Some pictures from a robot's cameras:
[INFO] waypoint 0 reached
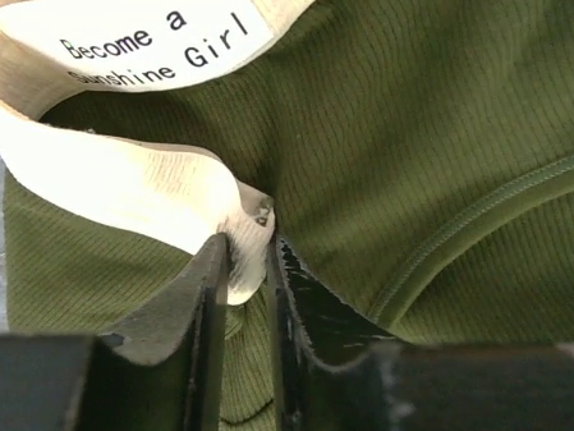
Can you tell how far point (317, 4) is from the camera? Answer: About 4.8 inches.
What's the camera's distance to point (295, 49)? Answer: About 5.0 inches.
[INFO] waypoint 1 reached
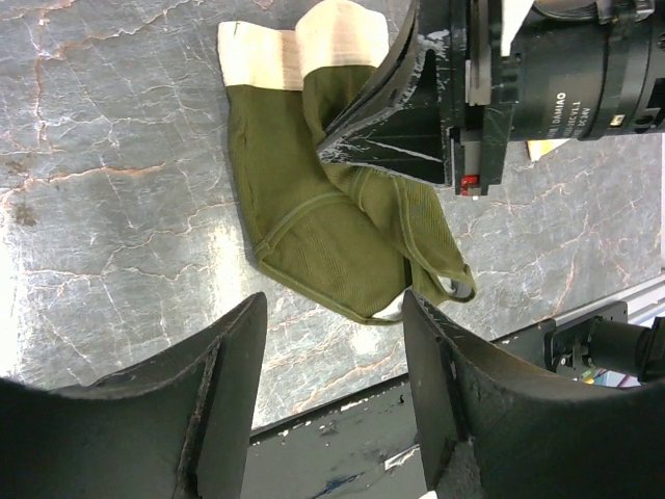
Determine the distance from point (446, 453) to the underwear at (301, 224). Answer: About 8.7 inches.
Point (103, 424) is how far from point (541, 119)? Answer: About 7.0 inches.
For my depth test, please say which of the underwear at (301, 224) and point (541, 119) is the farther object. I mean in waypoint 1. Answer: The underwear at (301, 224).
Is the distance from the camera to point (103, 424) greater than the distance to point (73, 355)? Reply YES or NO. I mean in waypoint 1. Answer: NO.
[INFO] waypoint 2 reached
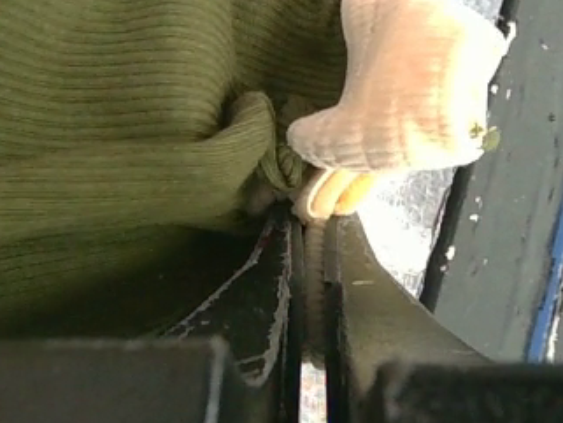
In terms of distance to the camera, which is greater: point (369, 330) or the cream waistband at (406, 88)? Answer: The cream waistband at (406, 88).
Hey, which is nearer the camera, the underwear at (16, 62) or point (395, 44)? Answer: The underwear at (16, 62).
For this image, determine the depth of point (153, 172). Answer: About 3.8 inches.
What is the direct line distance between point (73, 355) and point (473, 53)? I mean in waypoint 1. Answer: About 9.7 inches.
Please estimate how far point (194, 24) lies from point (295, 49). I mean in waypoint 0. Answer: About 1.1 inches.
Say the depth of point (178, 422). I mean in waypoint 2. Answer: About 1.3 inches.
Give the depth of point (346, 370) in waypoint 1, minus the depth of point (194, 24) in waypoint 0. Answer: 8.4 inches.
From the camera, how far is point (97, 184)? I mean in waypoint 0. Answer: About 5.0 inches.
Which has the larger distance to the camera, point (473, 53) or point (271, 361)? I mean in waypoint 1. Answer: Point (271, 361).
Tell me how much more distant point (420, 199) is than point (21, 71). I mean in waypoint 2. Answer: About 3.9 inches.
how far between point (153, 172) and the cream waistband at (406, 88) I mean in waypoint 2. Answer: About 1.8 inches.
